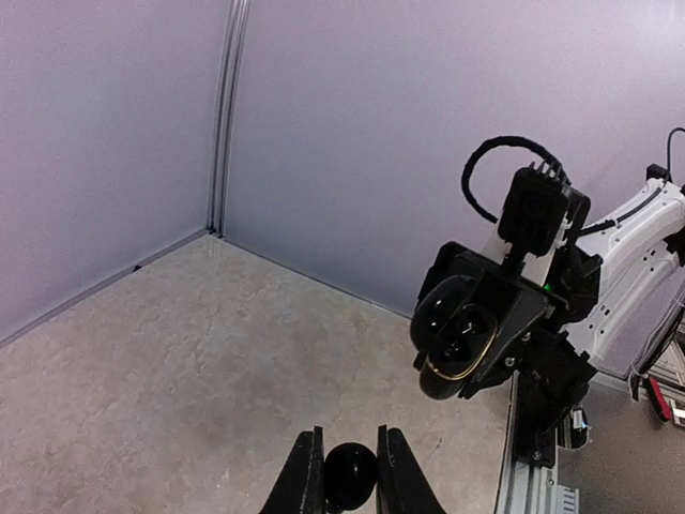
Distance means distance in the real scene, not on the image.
the point at x=299, y=358 → the point at x=210, y=38 length - 635 mm
the point at x=299, y=358 z-depth - 555 mm
the point at x=332, y=308 observed depth - 684 mm
the point at x=558, y=362 camera range - 439 mm
